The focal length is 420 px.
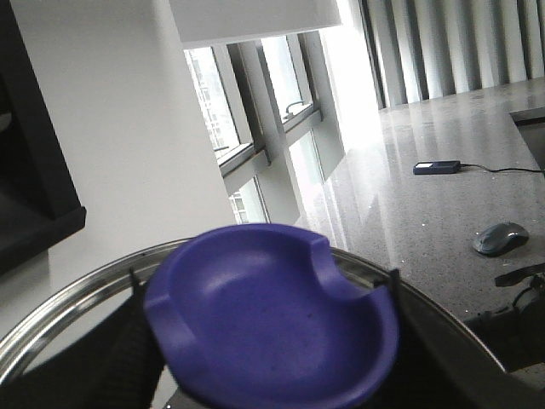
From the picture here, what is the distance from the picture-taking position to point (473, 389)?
69 millimetres

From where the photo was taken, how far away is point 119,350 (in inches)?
3.06

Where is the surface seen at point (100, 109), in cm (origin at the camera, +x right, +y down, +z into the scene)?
(-22.8, -10.0, 55.4)

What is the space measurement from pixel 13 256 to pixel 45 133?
117 mm

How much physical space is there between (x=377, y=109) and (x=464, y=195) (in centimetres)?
151.9

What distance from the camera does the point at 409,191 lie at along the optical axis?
3.672ft

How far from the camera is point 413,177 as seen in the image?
1210 mm

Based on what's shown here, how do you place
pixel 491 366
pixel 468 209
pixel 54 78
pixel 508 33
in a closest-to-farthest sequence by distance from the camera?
pixel 491 366, pixel 54 78, pixel 468 209, pixel 508 33

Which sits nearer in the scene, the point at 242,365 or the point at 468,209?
the point at 242,365

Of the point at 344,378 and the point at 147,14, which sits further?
the point at 147,14

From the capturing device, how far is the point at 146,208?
2.027 ft

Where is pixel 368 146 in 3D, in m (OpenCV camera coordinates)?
(0.384, -0.160, 1.690)

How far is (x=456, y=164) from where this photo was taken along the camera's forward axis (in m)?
1.159

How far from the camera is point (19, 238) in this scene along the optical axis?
1.255 feet

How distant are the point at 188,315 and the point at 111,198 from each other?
504 mm

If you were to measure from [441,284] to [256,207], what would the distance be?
118.3cm

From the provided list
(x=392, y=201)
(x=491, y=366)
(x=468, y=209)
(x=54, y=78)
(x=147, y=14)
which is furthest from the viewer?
(x=392, y=201)

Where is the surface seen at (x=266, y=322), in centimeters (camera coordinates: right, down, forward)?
(-0.1, 3.1, 9.6)

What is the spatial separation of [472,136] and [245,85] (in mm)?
846

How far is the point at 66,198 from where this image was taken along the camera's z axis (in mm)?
421

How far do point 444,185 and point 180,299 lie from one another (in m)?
1.103

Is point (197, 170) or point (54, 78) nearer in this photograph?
point (54, 78)

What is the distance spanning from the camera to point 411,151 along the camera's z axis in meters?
1.466
